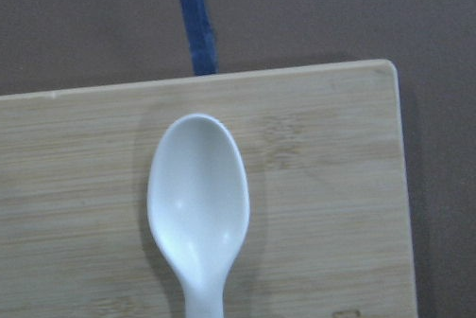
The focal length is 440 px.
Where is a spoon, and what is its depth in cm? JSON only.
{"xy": [197, 200], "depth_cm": 14.6}
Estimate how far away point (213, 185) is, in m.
0.146
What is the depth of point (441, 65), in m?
0.168
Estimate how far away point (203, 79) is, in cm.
15.4
